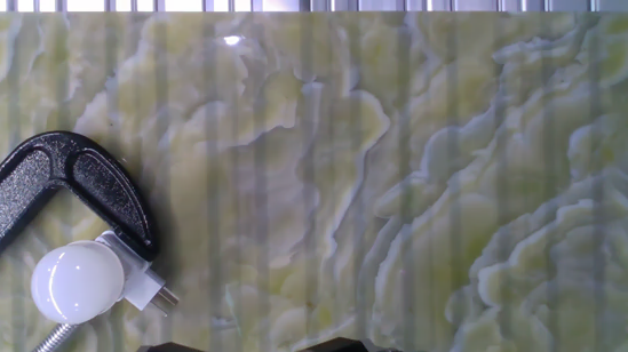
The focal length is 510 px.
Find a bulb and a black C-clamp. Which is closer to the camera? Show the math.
Bulb: at (77, 280), depth ≈ 31.5 cm
Black C-clamp: at (57, 160), depth ≈ 40.1 cm
Depths: 31.5 < 40.1
Answer: bulb
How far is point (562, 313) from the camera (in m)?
0.426
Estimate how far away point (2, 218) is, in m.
0.402
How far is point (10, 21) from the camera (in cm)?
41.5
